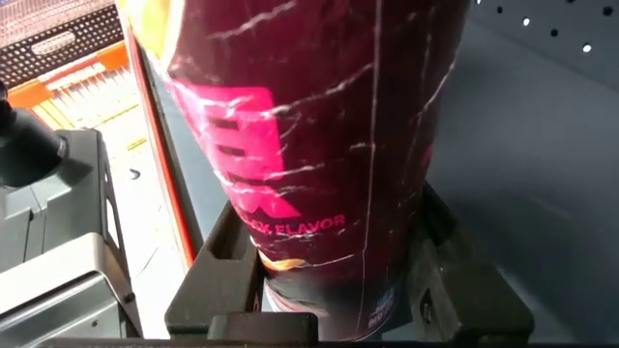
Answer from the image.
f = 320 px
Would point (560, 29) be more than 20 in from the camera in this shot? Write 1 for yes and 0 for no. 0
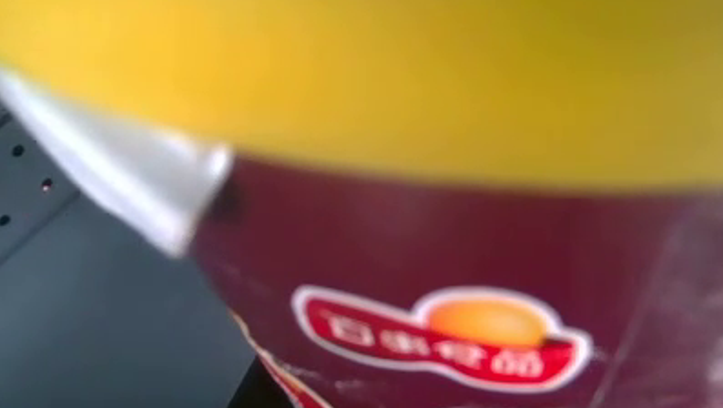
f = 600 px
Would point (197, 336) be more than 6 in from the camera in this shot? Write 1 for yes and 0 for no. 1
